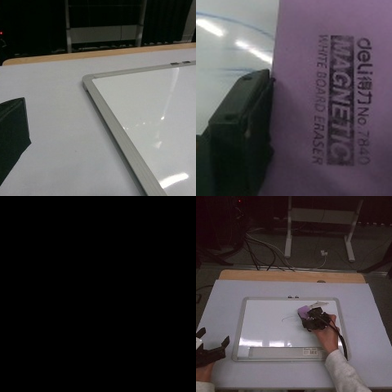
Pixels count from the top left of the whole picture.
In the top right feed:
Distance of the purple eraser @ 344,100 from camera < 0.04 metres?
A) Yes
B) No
B
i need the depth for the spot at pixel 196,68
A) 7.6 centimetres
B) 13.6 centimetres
B
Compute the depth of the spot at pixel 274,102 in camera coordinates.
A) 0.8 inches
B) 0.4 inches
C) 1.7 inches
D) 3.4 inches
D
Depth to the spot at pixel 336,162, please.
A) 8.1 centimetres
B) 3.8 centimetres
A
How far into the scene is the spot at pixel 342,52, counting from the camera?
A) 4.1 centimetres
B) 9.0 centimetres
B
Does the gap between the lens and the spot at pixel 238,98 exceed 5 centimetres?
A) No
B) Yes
B
